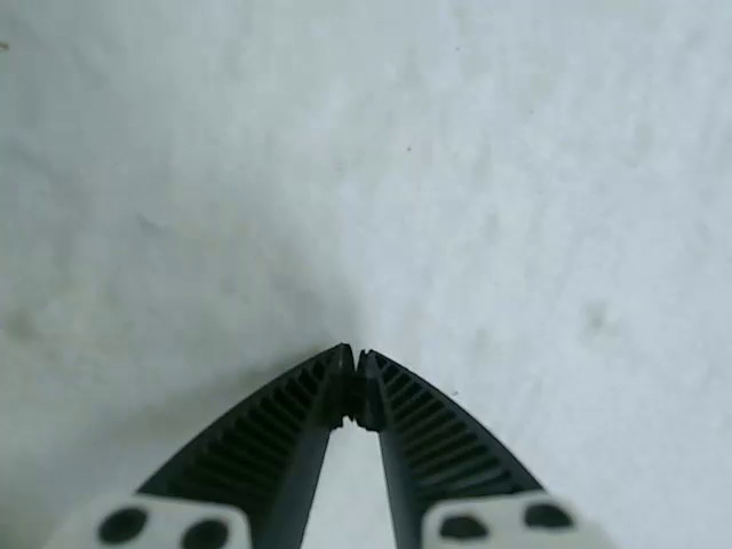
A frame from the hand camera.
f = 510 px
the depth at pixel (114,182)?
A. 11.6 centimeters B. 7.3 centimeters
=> A
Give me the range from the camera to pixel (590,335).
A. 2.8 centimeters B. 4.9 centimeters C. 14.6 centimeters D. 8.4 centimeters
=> C
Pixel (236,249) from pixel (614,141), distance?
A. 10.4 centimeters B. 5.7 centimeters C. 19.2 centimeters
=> A
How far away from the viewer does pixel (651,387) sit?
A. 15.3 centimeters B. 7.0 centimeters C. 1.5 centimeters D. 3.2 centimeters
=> A
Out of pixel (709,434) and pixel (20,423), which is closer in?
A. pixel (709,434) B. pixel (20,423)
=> B
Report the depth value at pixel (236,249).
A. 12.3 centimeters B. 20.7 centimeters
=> A
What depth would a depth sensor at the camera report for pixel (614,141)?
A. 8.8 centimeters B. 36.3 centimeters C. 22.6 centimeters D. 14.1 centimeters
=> D
